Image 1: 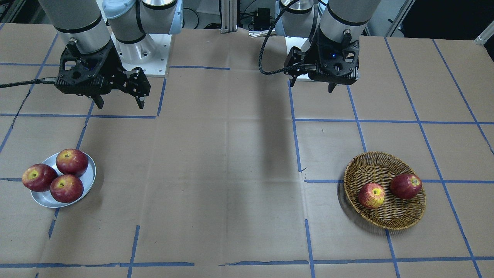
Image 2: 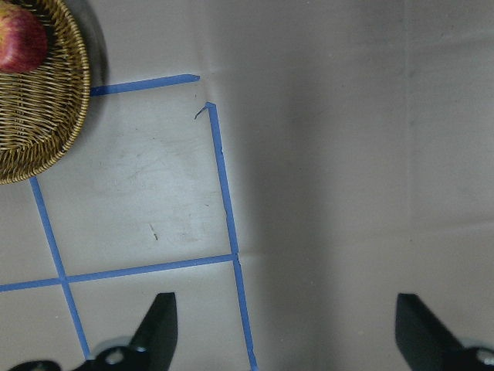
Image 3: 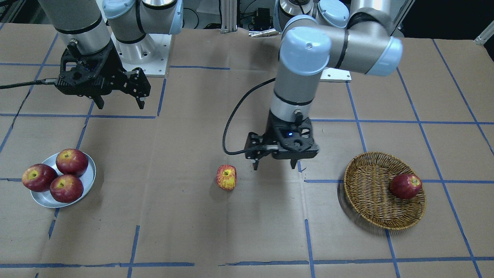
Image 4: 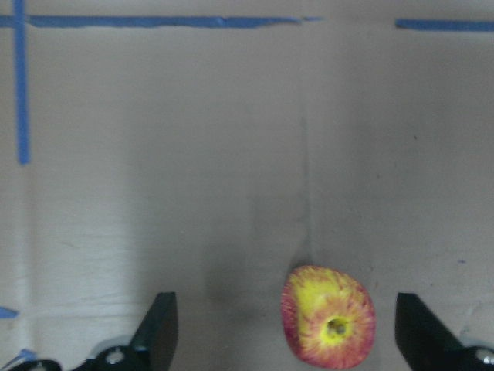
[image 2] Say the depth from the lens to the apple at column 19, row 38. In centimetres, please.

Roughly 35.2 centimetres

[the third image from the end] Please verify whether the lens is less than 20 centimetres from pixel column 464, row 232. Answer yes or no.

No

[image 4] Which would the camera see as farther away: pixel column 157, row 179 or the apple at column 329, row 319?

Pixel column 157, row 179

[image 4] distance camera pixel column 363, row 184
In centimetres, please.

Roughly 32.9 centimetres

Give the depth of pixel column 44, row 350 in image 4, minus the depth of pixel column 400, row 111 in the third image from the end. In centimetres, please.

-13.3 centimetres

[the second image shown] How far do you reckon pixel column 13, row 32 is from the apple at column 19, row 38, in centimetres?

Roughly 0.8 centimetres

